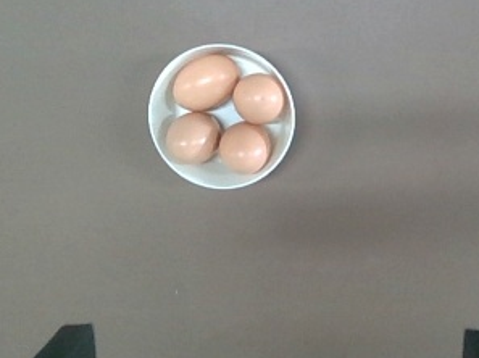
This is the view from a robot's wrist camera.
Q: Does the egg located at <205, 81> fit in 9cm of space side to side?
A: Yes
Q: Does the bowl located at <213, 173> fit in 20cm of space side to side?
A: Yes
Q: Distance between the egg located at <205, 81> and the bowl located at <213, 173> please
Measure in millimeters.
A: It's about 77mm.
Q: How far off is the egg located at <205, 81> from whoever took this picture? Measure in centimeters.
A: The egg located at <205, 81> sits about 51cm away.
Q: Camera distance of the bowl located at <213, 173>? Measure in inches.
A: The depth is 21in.
